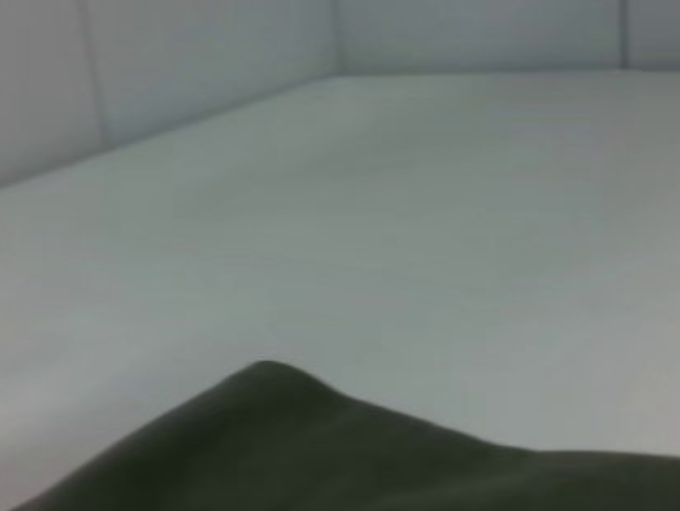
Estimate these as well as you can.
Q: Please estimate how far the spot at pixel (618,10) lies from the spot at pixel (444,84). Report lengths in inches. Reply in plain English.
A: A straight line from the spot at pixel (618,10) to the spot at pixel (444,84) would be 7.9 inches long.
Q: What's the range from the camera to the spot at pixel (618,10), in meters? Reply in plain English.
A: The spot at pixel (618,10) is at a depth of 1.015 meters.
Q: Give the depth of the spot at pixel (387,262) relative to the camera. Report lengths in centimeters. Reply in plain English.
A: The spot at pixel (387,262) appears at a camera distance of 58.3 centimeters.
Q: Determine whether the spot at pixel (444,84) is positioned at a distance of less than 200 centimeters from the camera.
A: Yep
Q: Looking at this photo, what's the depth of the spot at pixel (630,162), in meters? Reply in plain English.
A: The z-distance from the camera to the spot at pixel (630,162) is 0.719 meters.
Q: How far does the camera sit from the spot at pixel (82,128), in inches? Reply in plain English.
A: From where the picture was taken, the spot at pixel (82,128) is about 39.3 inches away.
